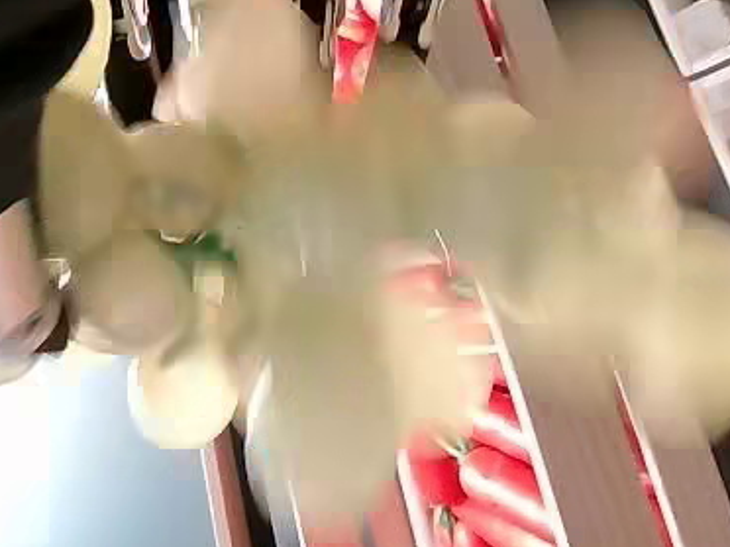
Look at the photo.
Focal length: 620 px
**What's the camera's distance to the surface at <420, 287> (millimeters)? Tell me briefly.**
Approximately 141 mm.

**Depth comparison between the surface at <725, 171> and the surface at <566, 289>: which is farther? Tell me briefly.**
the surface at <725, 171>

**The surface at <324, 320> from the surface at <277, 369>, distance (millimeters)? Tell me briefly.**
About 17 mm.

